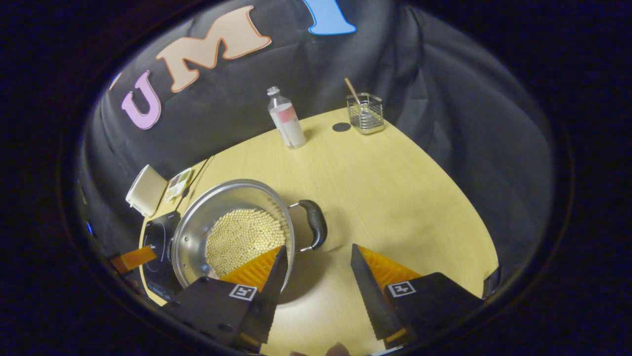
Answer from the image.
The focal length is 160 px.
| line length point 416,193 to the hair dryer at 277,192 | not in this picture |
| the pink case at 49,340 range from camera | no pink case in view |
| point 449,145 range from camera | 56.5 centimeters |
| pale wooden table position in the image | 395,198 |
